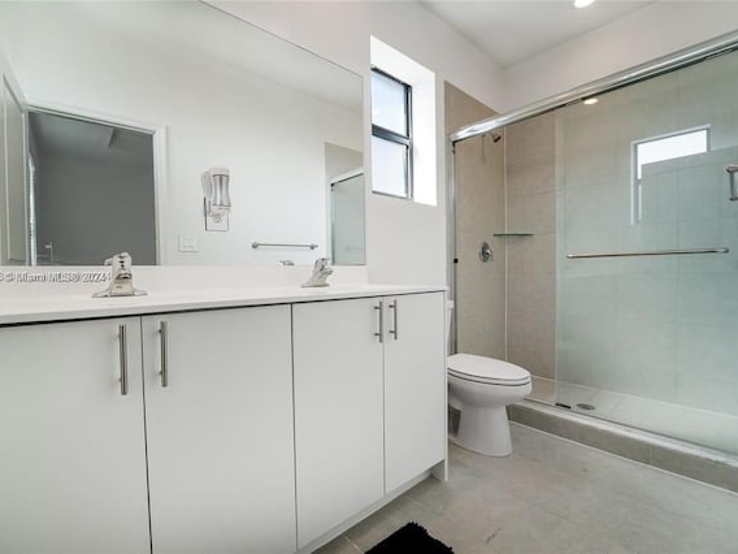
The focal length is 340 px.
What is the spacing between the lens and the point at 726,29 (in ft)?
6.44

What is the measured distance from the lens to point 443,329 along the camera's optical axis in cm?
155

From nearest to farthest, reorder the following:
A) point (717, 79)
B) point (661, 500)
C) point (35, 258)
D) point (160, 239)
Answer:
point (35, 258) → point (160, 239) → point (661, 500) → point (717, 79)

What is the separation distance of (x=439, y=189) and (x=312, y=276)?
123 cm

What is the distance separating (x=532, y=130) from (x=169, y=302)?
284cm

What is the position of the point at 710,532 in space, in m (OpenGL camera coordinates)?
(1.25, -0.93, -1.27)

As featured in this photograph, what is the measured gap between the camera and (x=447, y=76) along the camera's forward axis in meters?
2.32

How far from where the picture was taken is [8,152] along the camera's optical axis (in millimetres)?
937

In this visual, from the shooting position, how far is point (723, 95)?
1933 mm

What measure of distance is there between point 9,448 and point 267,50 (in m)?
1.58

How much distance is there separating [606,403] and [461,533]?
1485 mm

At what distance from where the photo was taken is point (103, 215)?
1.08 metres

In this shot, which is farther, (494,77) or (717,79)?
(494,77)

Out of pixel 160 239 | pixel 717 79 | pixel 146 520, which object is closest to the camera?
pixel 146 520

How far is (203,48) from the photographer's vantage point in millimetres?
1293

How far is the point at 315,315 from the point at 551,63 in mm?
2832

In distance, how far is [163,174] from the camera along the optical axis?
3.96ft

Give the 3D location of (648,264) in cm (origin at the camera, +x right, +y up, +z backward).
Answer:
(182, 8, -225)

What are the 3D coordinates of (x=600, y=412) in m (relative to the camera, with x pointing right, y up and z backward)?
(1.37, -0.81, -2.04)

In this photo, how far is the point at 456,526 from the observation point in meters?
1.29

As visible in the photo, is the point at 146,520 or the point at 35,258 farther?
the point at 35,258

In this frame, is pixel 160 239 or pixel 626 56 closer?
pixel 160 239

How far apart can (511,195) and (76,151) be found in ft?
9.22
